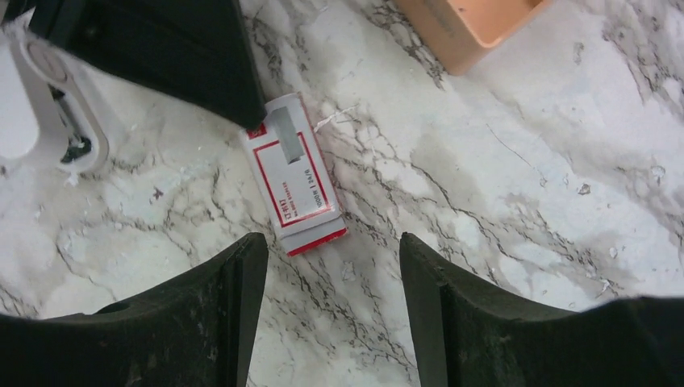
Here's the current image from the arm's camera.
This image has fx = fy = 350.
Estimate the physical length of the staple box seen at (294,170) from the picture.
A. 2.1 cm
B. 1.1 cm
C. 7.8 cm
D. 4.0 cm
C.
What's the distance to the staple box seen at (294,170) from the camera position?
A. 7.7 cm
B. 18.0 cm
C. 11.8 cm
B.
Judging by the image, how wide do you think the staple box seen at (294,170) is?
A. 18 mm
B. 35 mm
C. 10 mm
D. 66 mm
B.
